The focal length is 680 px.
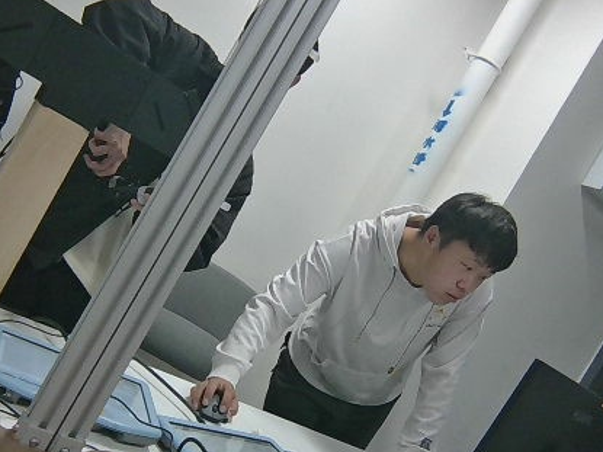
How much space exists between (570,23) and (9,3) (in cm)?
219.9

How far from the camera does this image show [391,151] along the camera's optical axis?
117.52 inches

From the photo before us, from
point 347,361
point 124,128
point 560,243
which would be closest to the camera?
point 124,128

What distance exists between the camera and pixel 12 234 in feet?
3.91

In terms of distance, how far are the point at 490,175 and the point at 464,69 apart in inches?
26.32

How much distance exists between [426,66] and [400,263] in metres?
1.51

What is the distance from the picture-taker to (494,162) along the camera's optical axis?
2616 mm

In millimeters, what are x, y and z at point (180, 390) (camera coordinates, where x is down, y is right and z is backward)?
(355, -261, -1438)

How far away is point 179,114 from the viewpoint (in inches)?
50.25

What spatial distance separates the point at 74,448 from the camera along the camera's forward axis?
0.69 metres

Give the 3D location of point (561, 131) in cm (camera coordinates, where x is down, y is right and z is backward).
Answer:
(-34.7, 96.0, -253.9)

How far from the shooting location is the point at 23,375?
101.4cm

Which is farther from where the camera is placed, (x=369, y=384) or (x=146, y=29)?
(x=369, y=384)

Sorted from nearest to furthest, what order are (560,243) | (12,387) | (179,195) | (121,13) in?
(179,195) → (12,387) → (121,13) → (560,243)

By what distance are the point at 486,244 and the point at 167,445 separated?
2.622 feet

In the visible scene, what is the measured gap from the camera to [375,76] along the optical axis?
9.376ft

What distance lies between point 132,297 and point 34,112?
2.092ft

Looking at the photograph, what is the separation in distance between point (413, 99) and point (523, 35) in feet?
1.64

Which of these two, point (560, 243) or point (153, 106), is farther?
point (560, 243)

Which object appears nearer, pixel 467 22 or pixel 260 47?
pixel 260 47

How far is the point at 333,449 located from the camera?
64.44 inches

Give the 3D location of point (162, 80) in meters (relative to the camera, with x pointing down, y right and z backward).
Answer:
(-0.263, -0.253, -1.242)

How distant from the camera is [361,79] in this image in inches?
111.47
